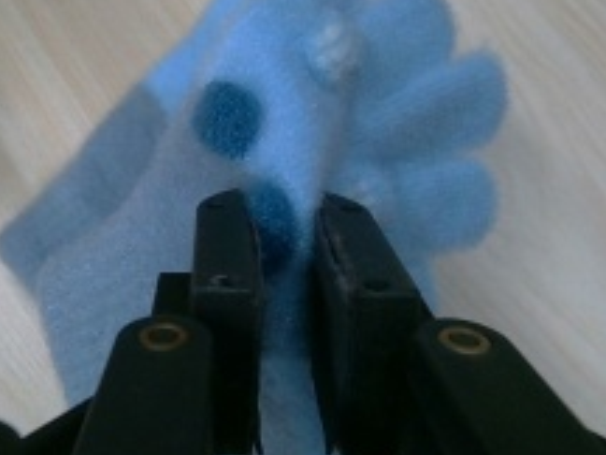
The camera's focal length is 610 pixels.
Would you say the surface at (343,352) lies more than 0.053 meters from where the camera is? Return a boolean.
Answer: True
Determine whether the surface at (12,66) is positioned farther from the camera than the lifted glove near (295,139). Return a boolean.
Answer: True
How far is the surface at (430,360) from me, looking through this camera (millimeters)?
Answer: 66
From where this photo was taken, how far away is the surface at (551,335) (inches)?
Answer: 7.4
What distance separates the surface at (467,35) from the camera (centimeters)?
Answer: 19.7
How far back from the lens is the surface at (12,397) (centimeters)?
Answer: 17.8
